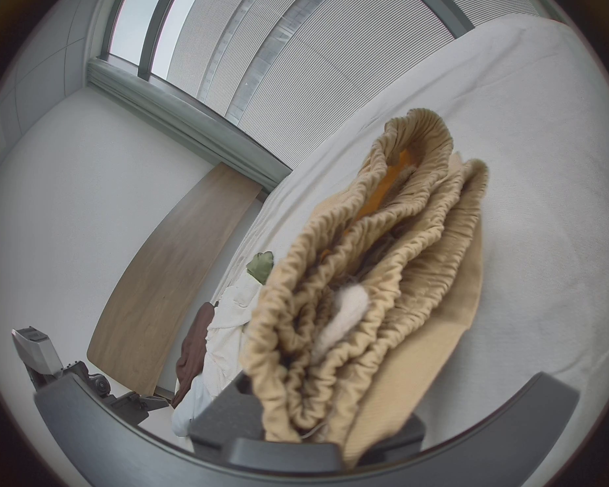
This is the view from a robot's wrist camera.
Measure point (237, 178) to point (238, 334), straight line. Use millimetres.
1171 mm.

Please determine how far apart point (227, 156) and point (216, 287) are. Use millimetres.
886 mm.

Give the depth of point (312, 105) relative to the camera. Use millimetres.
814 mm.

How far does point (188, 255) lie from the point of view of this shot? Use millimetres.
824 mm.

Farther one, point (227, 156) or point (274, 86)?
Point (227, 156).

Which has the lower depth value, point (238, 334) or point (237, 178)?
Point (238, 334).

